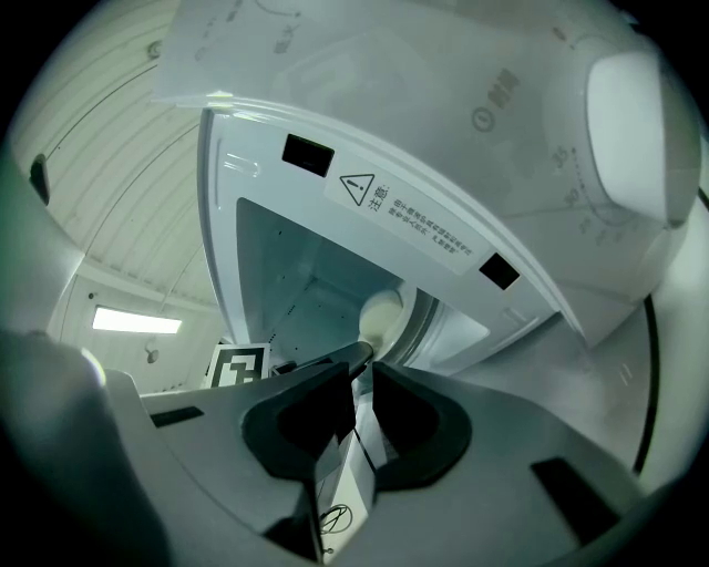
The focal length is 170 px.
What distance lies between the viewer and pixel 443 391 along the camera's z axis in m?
0.061

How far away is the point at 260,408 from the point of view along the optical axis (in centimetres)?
4.7

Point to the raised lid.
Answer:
(443, 167)

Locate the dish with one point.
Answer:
[382,316]
